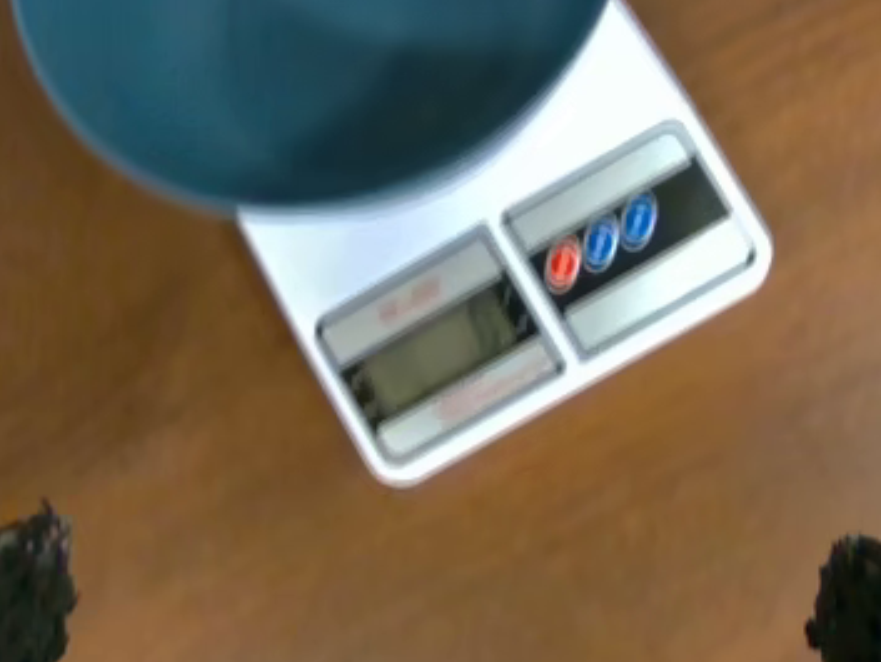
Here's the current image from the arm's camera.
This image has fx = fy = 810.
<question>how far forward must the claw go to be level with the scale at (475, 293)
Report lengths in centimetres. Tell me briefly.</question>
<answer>17.5 cm along the approach axis.</answer>
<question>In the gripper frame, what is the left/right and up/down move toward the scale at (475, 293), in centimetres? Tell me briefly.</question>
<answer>It's 0.6 cm right and 5.1 cm down.</answer>
